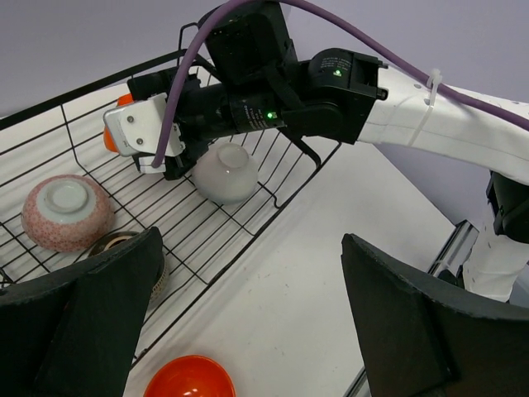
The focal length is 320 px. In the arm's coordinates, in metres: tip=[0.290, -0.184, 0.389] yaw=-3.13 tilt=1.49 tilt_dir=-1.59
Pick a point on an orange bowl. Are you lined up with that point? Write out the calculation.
Orange bowl: pixel (190, 375)
Spot straight below the gripper: (170, 357)
Gap right in the image ≈ 0.027 m
Gap up in the image ≈ -0.024 m
Image right, in the arm's axes = (cos(yaw), sin(yaw)) = (cos(-3.13), sin(-3.13)) = (-1.000, -0.012)
Image up, in the arm's axes = (-sin(yaw), cos(yaw)) = (0.012, -1.000)
Move = gap right * image right + gap up * image up = 0.027 * (-1.000, -0.012) + (-0.024) * (0.012, -1.000) = (-0.027, 0.024) m
New position = tip + move = (0.290, -0.184) + (-0.027, 0.024) = (0.263, -0.160) m
Length of the move = sqrt((-0.027)^2 + 0.024^2) = 0.036 m
Lined up (within 0.02 m)? 0.036 >= 0.02, so no
